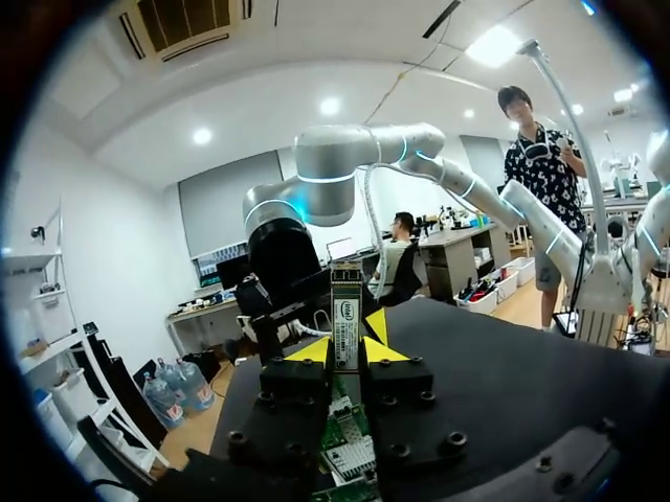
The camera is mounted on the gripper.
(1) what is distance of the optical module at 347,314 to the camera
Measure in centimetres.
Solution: That's 9.9 centimetres.
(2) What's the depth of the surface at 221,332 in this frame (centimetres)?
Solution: Somewhere near 282.7 centimetres.
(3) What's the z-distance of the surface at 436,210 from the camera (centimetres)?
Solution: Close to 331.3 centimetres.
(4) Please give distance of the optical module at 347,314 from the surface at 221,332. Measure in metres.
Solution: They're about 3.506 metres apart.
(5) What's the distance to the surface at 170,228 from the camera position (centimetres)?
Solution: Close to 252.2 centimetres.
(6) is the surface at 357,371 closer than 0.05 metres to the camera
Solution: No.
